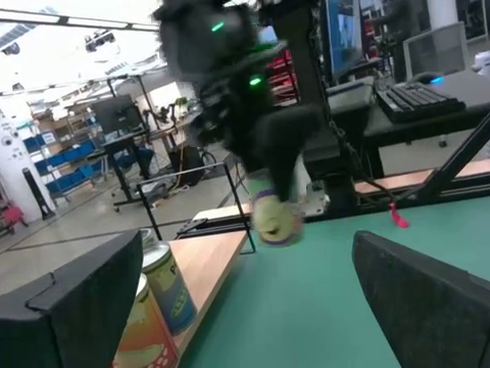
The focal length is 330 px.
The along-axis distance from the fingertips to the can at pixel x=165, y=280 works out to 8.8 inches.
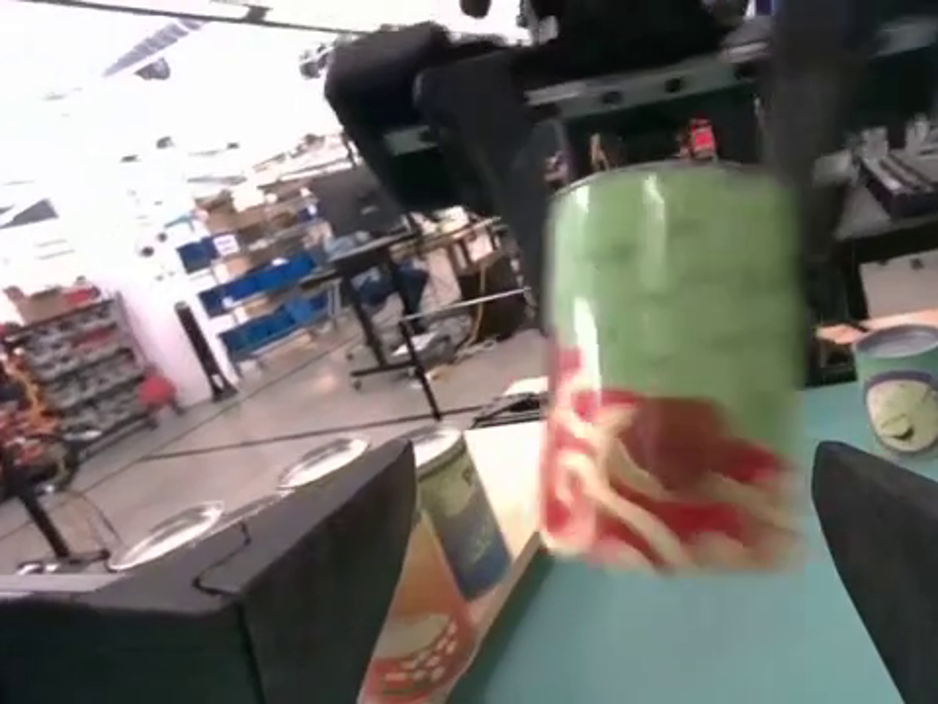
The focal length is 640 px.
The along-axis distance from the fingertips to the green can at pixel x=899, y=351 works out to 12.9 inches.
